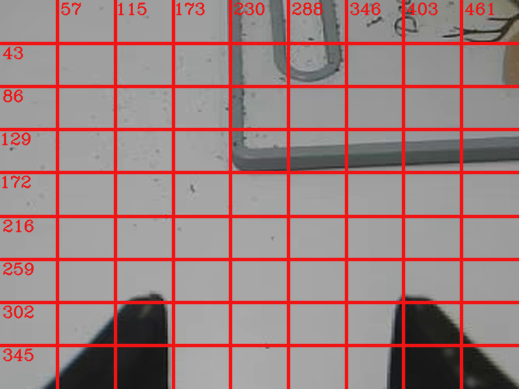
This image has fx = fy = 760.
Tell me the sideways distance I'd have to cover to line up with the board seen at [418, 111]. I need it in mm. right 82 mm
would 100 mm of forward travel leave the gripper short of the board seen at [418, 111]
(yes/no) yes
